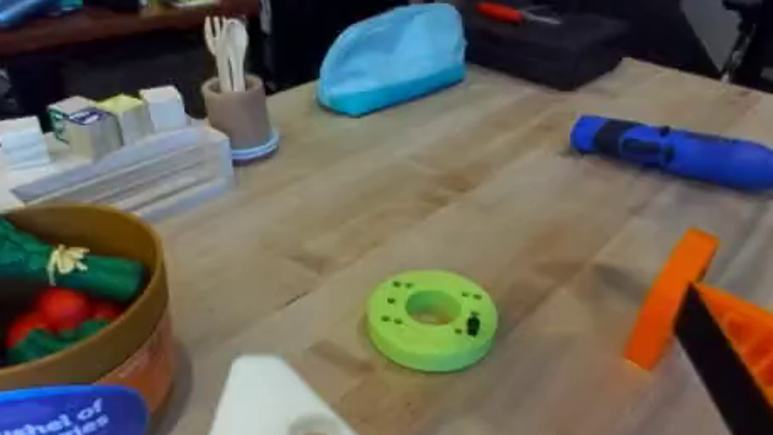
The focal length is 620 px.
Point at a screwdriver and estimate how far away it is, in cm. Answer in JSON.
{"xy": [679, 149], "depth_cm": 60.4}
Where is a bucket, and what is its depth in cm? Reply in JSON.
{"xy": [31, 385], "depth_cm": 26.2}
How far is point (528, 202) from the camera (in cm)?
57.7
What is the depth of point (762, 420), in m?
0.129
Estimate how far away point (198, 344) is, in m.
0.410
